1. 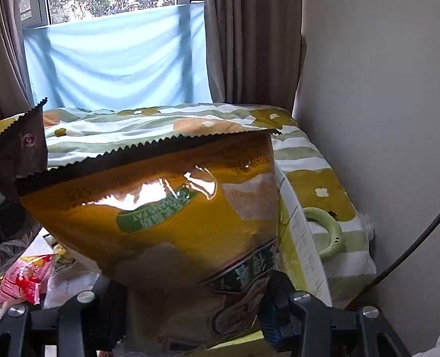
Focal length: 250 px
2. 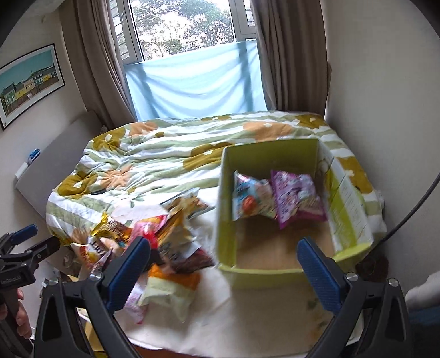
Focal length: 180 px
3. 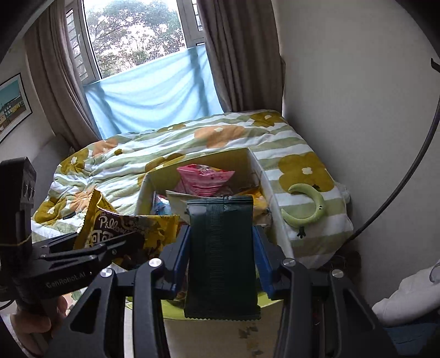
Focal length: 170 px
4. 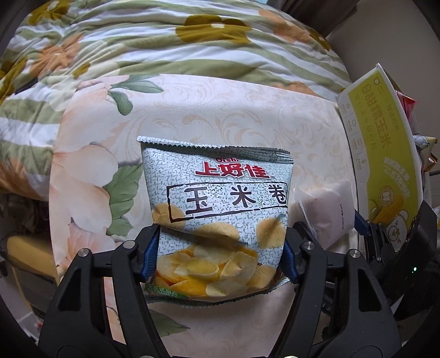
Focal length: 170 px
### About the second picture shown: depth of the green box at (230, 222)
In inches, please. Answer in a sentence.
It's 13.1 in away.

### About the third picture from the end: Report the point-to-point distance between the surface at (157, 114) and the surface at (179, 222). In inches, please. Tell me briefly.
Approximately 61.2 in.

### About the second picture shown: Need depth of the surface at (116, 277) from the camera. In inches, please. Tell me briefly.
Roughly 2.6 in.

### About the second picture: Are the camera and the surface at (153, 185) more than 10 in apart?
Yes.

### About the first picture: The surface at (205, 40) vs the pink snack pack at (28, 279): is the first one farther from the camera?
Yes.

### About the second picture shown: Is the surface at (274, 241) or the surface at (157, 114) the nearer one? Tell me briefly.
Should be the surface at (274, 241).

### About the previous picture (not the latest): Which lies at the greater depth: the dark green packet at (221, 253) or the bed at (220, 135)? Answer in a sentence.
The bed sits farther back.

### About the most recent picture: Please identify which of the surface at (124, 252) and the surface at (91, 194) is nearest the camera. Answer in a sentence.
The nearer one is the surface at (124, 252).

